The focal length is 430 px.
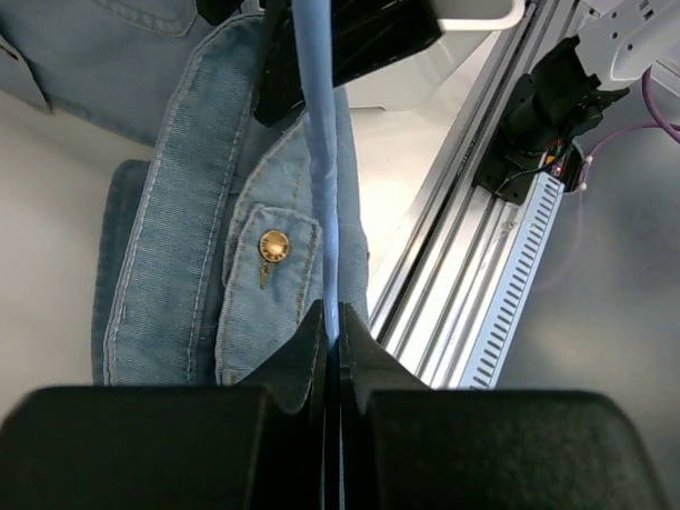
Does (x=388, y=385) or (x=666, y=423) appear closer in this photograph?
(x=388, y=385)

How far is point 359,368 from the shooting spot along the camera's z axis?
87 millimetres

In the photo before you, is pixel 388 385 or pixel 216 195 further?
pixel 216 195

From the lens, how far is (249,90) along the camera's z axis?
0.234 meters

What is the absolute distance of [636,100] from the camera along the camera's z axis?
2.149 ft

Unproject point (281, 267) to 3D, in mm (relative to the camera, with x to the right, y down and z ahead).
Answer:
(-29, 6, 218)

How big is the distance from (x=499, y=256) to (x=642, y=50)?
0.240 metres

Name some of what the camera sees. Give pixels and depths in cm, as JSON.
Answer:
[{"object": "brass button", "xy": [275, 246], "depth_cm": 21.8}]

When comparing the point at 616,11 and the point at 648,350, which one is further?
the point at 648,350

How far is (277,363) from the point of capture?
89 millimetres

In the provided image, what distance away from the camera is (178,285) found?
0.688ft

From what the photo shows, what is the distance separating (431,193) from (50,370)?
1.387ft

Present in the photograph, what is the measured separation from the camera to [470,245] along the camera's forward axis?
508mm

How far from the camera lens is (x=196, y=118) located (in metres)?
0.227

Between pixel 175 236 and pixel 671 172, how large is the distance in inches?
28.17

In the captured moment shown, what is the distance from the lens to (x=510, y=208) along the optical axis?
0.537m

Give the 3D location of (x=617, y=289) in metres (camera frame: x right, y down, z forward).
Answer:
(0.353, 0.044, 0.545)

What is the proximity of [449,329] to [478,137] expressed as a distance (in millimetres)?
257
